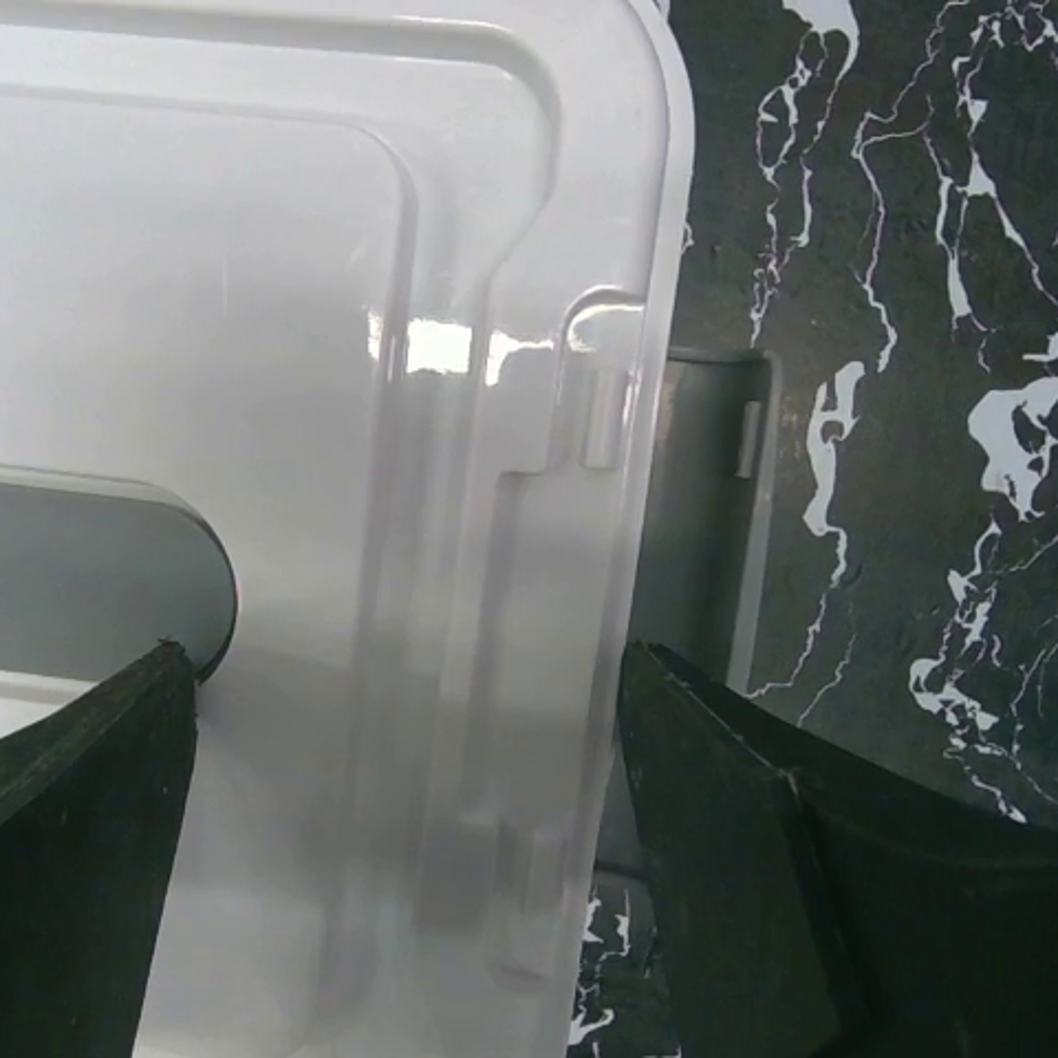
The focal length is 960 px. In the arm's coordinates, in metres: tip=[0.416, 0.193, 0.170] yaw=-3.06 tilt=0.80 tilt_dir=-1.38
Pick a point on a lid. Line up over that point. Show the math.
Lid: at (40, 314)
Spot straight below the gripper: (372, 651)
Offset right in the picture ~ -0.051 m
Offset up in the picture ~ 0.052 m
Picture right, in the arm's axes = (cos(yaw), sin(yaw)) = (cos(-3.06), sin(-3.06)) = (-0.997, -0.082)
Picture up, in the arm's axes = (-sin(yaw), cos(yaw)) = (0.082, -0.997)
Move = offset right * picture right + offset up * picture up = -0.051 * (-0.997, -0.082) + 0.052 * (0.082, -0.997) = (0.055, -0.048) m
Goal = tip + move = (0.416, 0.193) + (0.055, -0.048) = (0.471, 0.145) m
Distance to move = sqrt(0.055**2 + (-0.048)**2) = 0.073 m
Lined up already (within 0.02 m)? 0.073 >= 0.02, so no
